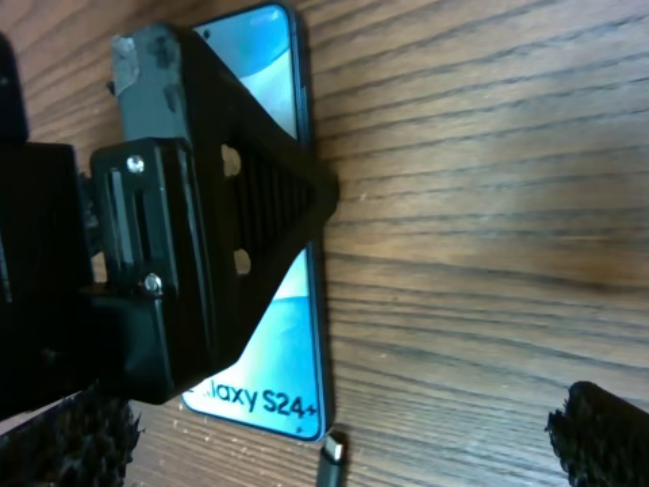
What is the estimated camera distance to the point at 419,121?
0.451 ft

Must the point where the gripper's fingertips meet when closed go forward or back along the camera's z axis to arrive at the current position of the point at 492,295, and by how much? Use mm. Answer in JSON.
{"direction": "forward", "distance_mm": 40}

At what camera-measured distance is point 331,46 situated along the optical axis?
148 millimetres

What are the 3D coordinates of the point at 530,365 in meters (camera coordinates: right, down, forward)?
(0.064, 0.038, 0.132)

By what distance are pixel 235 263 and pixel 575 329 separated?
9.9 centimetres

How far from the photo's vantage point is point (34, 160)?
8.7 centimetres

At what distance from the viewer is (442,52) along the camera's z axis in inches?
5.15

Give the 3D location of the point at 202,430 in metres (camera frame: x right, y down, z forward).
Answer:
(-0.057, 0.088, 0.210)

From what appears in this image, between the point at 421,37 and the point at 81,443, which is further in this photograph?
the point at 421,37

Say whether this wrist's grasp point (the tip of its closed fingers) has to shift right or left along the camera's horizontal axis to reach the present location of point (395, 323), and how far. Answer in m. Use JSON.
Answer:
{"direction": "right", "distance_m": 0.019}

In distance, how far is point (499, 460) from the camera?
0.463 feet

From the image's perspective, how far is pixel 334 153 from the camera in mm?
154

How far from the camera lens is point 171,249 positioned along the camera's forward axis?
0.082 m

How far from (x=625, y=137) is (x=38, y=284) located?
0.463 feet

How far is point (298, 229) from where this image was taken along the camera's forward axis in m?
0.127

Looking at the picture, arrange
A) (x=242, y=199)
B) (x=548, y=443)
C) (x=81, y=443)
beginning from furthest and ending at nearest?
(x=548, y=443)
(x=242, y=199)
(x=81, y=443)

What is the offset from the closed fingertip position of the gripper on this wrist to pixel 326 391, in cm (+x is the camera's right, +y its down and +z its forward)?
(-0.5, 2.2, 7.3)

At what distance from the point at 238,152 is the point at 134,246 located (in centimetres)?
3.2

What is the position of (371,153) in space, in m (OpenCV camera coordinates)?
(0.016, -0.030, 0.147)

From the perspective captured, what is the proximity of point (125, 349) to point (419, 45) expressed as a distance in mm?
116

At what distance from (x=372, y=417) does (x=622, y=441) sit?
10.1 centimetres

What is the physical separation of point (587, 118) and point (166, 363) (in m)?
0.120

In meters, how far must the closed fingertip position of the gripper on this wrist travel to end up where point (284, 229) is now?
0.049

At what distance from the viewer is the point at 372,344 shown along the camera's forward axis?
0.519 feet

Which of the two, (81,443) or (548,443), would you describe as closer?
(81,443)

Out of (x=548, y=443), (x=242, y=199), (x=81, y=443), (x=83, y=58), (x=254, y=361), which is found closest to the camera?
(x=81, y=443)

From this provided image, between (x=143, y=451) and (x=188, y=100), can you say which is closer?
(x=188, y=100)
